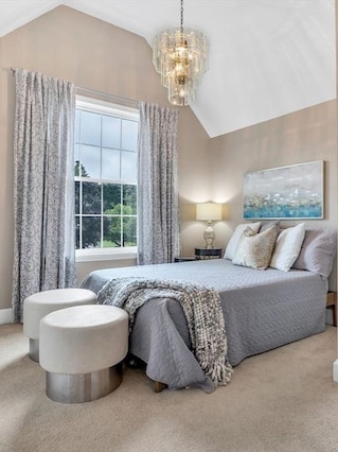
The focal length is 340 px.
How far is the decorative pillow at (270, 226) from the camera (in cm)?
409.6
